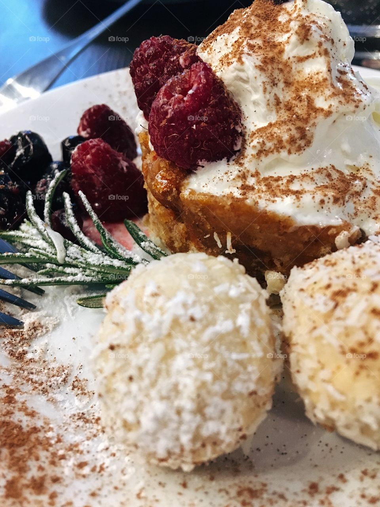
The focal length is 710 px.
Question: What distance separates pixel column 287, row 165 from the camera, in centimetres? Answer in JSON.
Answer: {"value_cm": 13.7}

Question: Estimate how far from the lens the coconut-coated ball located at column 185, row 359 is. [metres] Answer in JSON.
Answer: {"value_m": 0.110}

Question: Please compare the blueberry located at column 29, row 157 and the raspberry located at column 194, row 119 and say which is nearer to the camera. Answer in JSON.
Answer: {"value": "raspberry"}

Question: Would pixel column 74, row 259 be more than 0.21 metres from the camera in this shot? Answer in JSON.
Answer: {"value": false}

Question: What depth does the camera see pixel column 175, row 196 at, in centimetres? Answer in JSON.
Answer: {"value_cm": 14.3}

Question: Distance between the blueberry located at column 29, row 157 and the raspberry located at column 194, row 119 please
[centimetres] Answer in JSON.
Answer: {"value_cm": 5.6}

